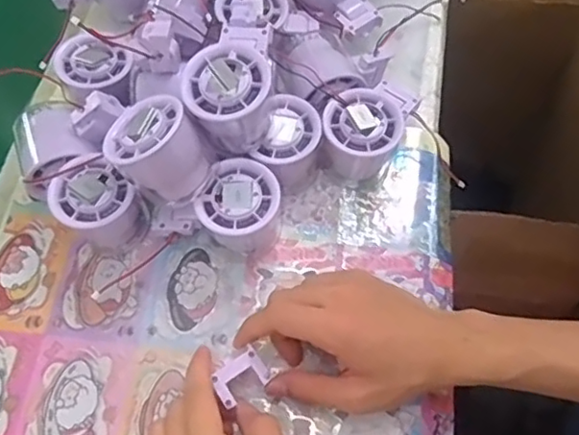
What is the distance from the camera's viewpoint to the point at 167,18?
0.452m

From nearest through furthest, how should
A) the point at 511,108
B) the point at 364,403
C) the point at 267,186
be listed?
the point at 364,403
the point at 267,186
the point at 511,108

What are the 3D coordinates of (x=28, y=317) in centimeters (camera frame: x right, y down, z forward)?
(-18.5, 7.1, 42.9)

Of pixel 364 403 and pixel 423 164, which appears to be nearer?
pixel 364 403

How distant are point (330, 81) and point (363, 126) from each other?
0.171 ft

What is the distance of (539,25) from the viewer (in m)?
0.797

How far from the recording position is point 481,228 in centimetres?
70.4

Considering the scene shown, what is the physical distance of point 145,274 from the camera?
17.53 inches

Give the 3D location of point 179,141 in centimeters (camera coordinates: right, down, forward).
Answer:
(-7.1, -4.9, 38.6)

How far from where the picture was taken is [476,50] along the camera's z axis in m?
0.836

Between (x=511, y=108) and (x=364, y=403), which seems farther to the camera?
(x=511, y=108)

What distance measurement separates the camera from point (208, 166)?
0.420 meters

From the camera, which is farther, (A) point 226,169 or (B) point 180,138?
(A) point 226,169

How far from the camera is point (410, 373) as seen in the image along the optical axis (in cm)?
37.2

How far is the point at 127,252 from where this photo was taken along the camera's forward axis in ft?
1.481

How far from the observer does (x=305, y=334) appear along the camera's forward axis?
1.206 feet

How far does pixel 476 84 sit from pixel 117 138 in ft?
2.053

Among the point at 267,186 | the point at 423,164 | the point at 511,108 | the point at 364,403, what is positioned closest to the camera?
the point at 364,403

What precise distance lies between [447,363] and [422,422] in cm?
5.7

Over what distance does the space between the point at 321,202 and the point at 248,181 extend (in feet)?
0.256

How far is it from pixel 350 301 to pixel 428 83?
23.8 centimetres

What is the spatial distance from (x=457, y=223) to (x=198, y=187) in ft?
1.282

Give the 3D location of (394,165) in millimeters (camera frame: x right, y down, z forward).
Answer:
(84, -42, 484)
